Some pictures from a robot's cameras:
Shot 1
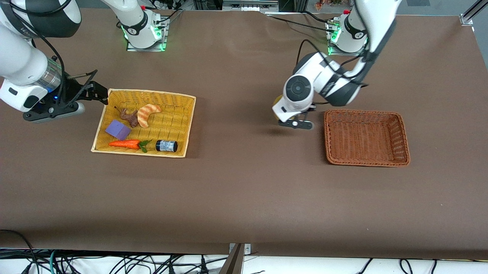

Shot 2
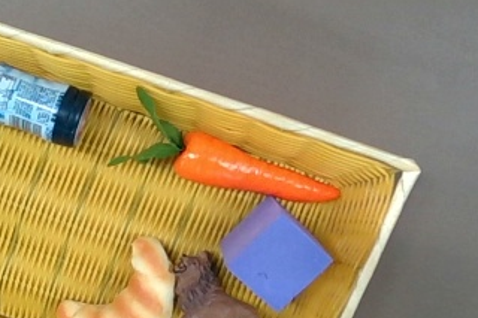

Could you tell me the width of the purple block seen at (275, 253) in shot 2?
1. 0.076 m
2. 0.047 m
1
